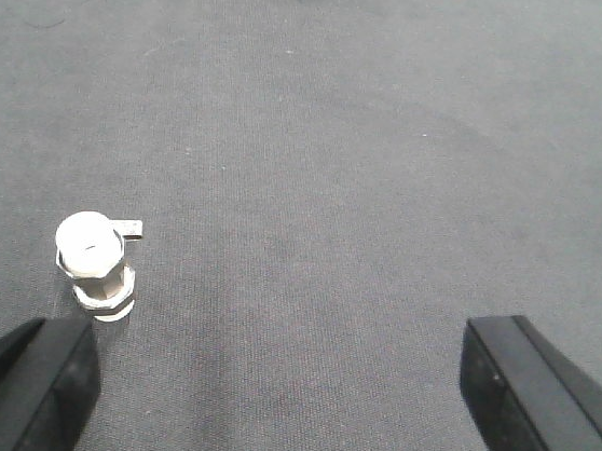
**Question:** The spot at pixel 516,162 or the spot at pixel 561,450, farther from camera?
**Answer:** spot at pixel 516,162

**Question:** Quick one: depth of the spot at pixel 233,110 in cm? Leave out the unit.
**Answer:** 52.7

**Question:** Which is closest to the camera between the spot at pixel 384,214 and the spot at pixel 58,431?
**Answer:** spot at pixel 58,431

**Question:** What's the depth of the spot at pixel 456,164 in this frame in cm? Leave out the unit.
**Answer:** 53.0

